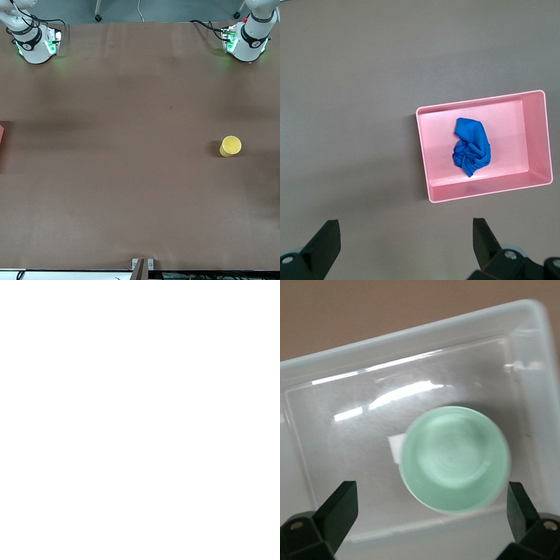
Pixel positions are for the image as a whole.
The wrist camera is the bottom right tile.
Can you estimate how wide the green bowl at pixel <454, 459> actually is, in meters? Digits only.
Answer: 0.133
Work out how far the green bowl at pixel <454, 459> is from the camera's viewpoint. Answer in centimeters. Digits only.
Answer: 34.2
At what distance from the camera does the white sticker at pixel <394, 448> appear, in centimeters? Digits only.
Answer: 34.3
